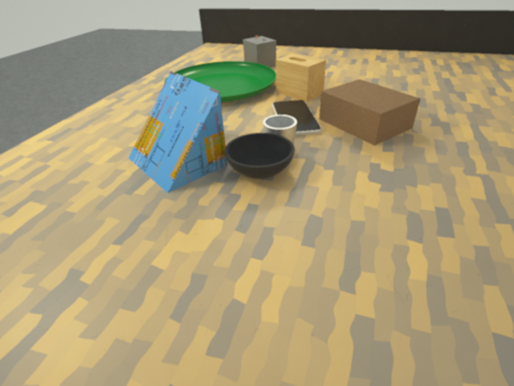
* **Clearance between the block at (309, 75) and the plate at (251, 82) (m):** 0.008
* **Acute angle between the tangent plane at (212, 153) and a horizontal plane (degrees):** 90
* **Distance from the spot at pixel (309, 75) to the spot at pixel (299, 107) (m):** 0.072
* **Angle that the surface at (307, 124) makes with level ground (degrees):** 0
